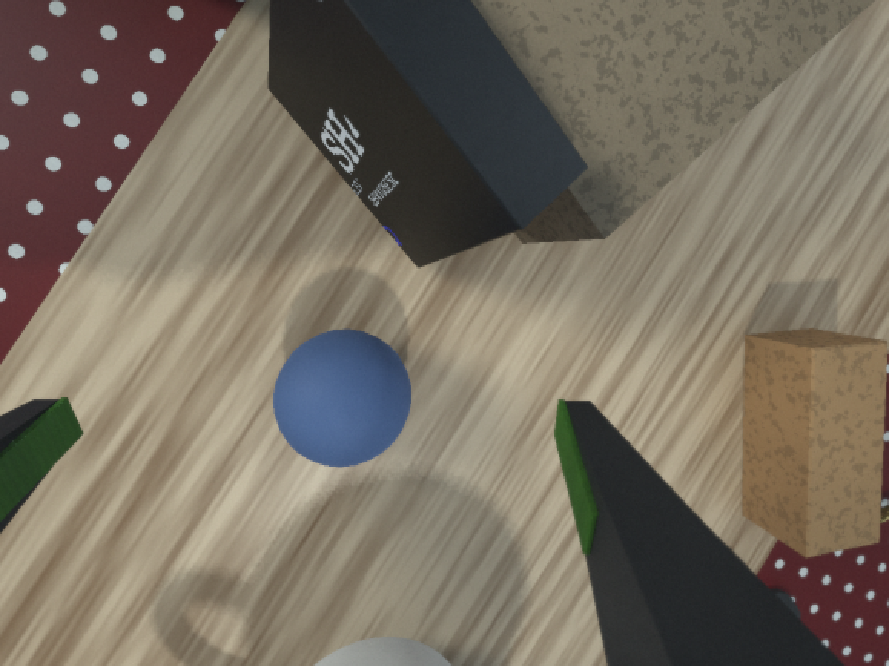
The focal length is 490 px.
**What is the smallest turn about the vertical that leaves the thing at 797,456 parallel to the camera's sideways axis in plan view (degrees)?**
87 deg

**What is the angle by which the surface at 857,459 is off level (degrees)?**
0 deg

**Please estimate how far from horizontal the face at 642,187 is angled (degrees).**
0 deg

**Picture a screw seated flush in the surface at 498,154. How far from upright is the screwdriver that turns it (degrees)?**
12 deg

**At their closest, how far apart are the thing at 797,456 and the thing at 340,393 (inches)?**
6 inches

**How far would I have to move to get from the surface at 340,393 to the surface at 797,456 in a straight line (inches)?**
7 inches

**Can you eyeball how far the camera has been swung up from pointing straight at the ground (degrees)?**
14 deg

